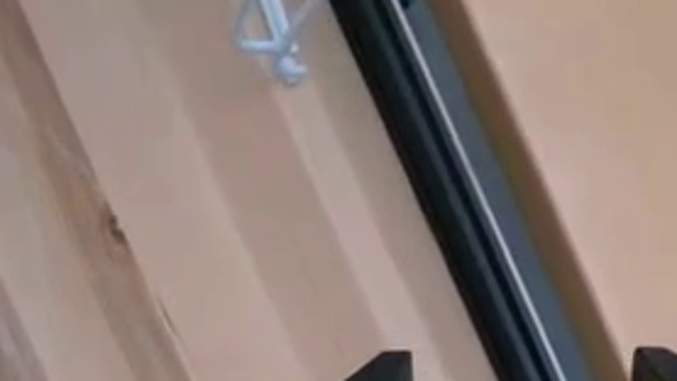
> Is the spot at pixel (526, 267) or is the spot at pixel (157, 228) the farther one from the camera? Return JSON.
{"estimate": "spot at pixel (526, 267)"}
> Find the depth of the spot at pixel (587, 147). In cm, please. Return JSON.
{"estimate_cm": 47.9}
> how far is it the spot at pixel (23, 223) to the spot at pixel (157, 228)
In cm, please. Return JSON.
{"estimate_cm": 4.7}
